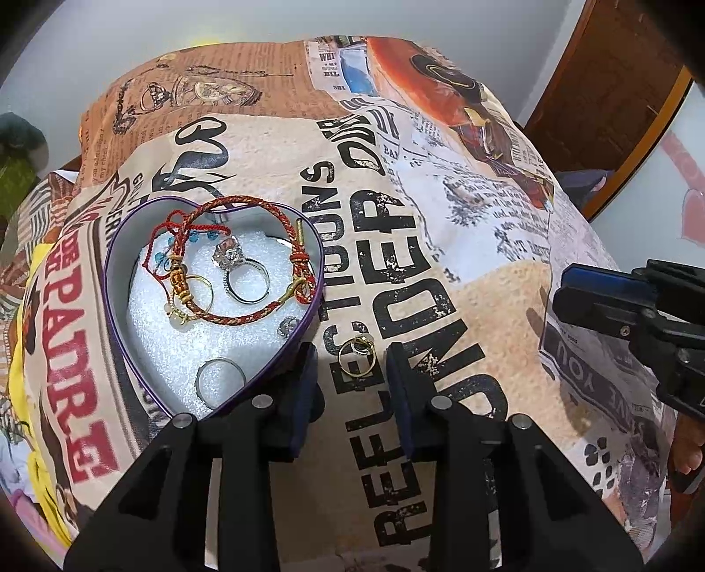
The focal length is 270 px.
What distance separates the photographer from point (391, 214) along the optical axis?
0.545 ft

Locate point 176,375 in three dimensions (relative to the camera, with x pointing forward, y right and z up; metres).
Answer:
(0.087, -0.071, -0.037)

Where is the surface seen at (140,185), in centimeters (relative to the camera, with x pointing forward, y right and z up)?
(17.4, -19.0, 8.7)

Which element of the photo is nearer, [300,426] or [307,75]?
[300,426]

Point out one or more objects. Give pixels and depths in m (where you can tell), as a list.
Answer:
- stone (227, 255): 0.110 m
- red braided bracelet (247, 199)
- wooden door (617, 101)
- purple heart-shaped tin (108, 264)
- gold ring (362, 346)

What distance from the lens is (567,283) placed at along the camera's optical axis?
0.108m

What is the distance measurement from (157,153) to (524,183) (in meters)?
0.381

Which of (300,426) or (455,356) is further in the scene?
(455,356)

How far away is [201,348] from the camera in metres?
0.095

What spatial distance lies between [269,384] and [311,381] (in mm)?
17

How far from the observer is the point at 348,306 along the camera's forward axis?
5.64 inches

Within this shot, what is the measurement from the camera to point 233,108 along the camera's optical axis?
0.213 metres

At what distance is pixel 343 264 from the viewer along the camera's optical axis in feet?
0.504

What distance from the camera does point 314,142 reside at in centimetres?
19.8

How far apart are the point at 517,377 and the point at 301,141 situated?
0.220m

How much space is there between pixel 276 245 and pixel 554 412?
157 millimetres

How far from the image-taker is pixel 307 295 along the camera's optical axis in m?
0.114

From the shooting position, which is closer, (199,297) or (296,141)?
(199,297)
